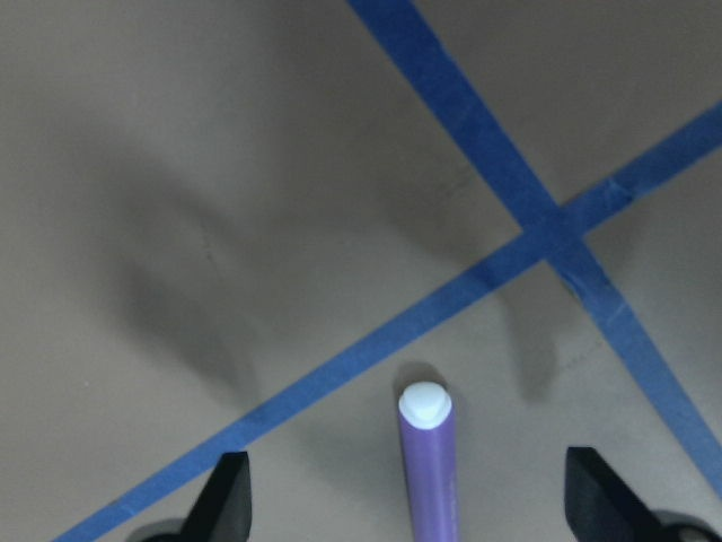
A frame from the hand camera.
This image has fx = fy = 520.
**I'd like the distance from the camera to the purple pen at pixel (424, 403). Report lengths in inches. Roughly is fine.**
6 in.

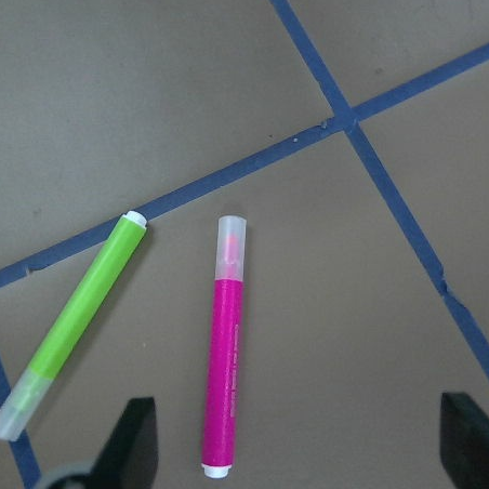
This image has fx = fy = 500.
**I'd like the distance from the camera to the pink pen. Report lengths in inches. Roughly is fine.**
10 in.

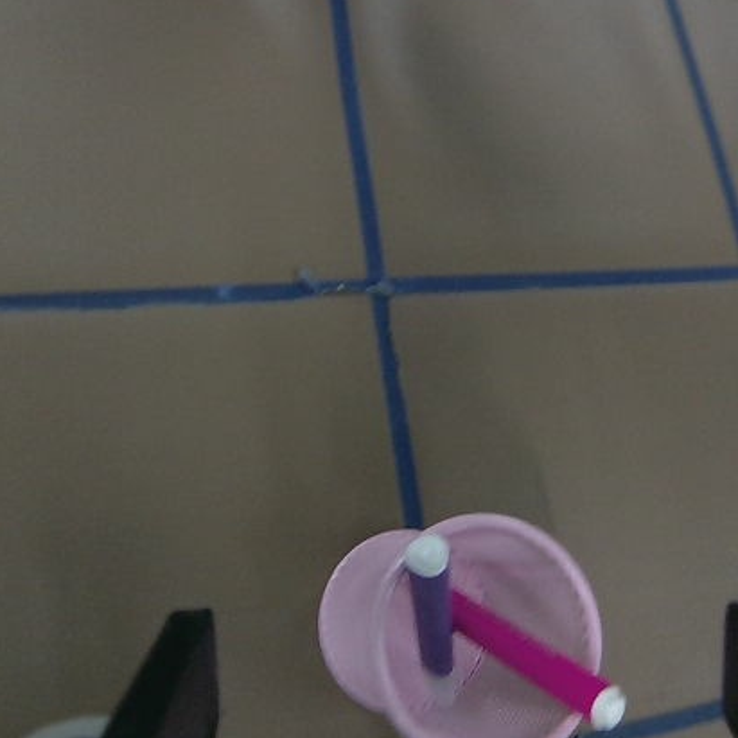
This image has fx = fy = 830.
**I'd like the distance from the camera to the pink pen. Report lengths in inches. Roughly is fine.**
11 in.

